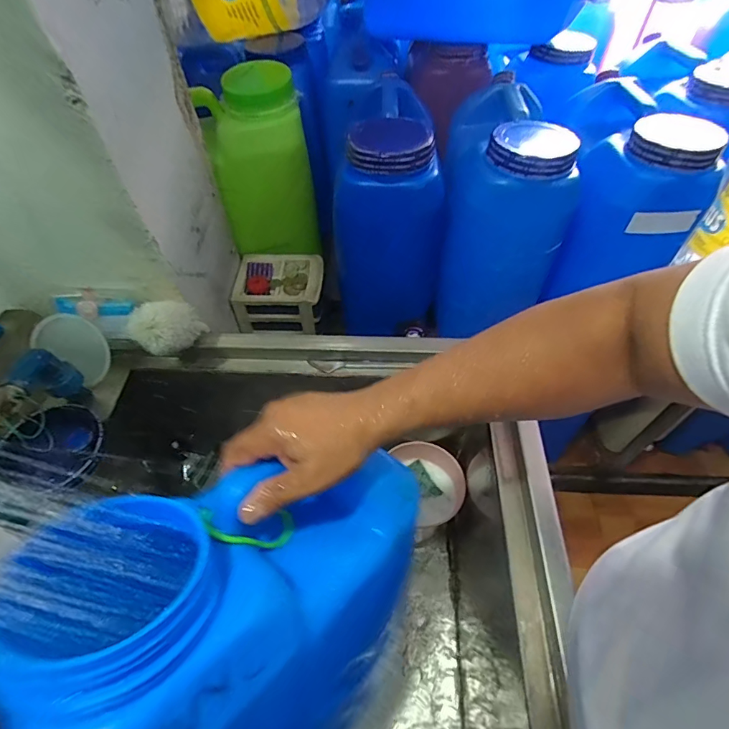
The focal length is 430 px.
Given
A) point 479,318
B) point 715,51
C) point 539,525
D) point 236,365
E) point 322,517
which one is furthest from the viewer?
point 715,51

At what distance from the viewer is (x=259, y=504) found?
1.034 ft

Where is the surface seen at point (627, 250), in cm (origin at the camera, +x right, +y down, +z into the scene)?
(42.0, -18.2, 69.1)

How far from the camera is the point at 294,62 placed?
86.1 centimetres

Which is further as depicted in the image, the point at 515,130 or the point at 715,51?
the point at 715,51

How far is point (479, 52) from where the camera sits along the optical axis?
79.5cm

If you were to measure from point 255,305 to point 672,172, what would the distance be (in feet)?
2.24

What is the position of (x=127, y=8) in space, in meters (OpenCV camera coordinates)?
(-0.259, -0.389, 0.472)

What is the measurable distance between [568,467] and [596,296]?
1.20 meters

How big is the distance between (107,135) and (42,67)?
0.07 metres

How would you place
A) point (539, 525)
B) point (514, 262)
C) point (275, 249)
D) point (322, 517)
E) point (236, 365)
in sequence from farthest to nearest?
point (275, 249), point (514, 262), point (236, 365), point (539, 525), point (322, 517)

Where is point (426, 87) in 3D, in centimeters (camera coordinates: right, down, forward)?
(12.0, -53.3, 83.4)

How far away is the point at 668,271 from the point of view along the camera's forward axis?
30.4 cm

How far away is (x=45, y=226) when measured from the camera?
516 millimetres

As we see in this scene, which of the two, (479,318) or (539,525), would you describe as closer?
(539,525)

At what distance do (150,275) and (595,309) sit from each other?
0.53 m

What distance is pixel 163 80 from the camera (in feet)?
1.81

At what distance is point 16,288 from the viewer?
0.59 meters

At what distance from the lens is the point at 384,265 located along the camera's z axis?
805 mm

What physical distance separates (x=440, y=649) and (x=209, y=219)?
815mm

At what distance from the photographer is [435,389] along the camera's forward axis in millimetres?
330

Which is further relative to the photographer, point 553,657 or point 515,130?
point 515,130

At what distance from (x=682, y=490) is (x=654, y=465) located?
0.11 meters
